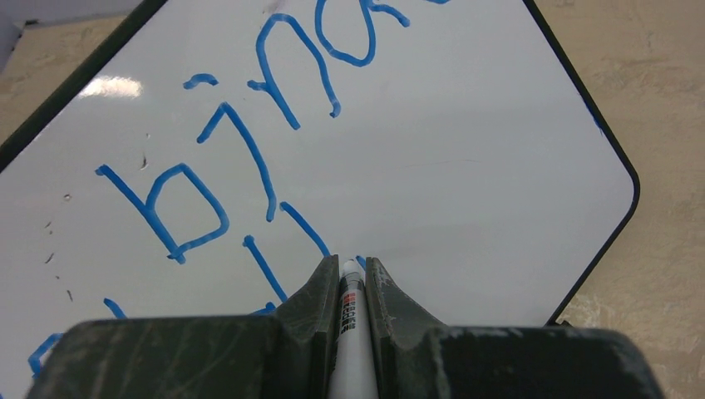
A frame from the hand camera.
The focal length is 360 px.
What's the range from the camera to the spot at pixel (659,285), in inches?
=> Around 10.4 in.
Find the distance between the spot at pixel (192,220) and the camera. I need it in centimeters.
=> Around 16.2 cm.
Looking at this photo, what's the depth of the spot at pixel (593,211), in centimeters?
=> Around 24.0 cm.
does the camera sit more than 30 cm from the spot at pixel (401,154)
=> Nope.
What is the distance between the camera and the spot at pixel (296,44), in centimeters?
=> Around 16.6 cm.
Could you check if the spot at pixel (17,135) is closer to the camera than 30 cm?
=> Yep.
